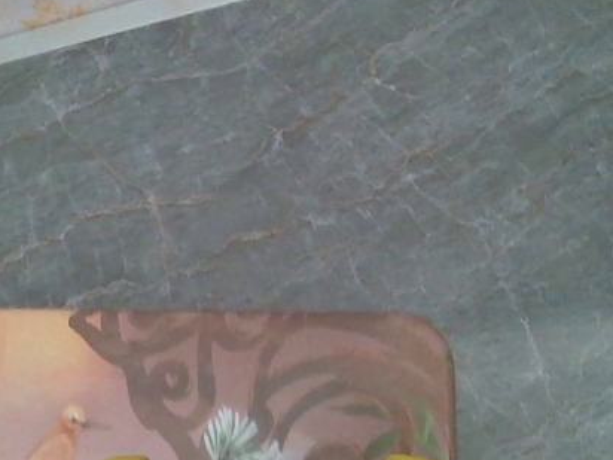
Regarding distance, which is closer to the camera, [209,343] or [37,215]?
[209,343]

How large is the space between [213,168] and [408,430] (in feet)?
0.565

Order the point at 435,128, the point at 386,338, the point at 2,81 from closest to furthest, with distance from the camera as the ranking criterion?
1. the point at 386,338
2. the point at 435,128
3. the point at 2,81

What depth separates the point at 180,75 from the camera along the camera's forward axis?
1.002 ft

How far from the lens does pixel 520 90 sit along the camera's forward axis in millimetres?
269

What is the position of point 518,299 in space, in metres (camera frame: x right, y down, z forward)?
(0.084, 0.028, 0.237)

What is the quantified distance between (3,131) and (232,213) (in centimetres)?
14.8

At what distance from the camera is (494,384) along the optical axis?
8.95 inches

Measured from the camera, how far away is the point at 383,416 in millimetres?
150

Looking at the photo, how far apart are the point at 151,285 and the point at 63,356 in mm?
97

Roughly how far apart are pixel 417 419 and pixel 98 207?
200 millimetres

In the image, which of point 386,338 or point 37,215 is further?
point 37,215

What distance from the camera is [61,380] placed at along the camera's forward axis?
16.8 centimetres

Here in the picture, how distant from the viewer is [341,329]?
0.159m

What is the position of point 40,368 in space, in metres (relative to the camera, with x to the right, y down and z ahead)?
(-0.081, 0.042, 0.170)

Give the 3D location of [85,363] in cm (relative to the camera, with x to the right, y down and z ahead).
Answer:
(-6.6, 4.0, 16.8)

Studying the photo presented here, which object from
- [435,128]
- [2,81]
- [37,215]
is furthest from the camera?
[2,81]

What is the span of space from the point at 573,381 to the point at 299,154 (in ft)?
0.491

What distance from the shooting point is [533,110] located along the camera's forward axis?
0.868 feet

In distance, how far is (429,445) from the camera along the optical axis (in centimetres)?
14.6

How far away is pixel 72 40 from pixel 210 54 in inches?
3.43

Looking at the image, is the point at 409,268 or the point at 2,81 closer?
the point at 409,268

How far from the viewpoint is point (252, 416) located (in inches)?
6.08
